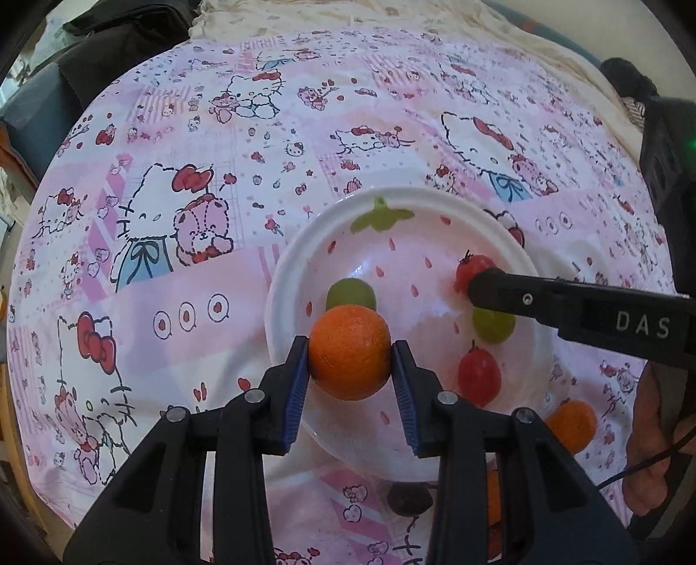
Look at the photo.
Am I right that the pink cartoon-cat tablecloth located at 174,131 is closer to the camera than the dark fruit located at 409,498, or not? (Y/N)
N
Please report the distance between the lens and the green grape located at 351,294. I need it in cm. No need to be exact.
Roughly 15 cm
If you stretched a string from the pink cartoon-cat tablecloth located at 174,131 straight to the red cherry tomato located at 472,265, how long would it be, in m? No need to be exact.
Roughly 0.32 m
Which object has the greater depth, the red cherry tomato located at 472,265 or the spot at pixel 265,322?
The red cherry tomato located at 472,265
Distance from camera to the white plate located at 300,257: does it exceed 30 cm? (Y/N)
N
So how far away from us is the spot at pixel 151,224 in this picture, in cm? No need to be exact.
Roughly 16 cm
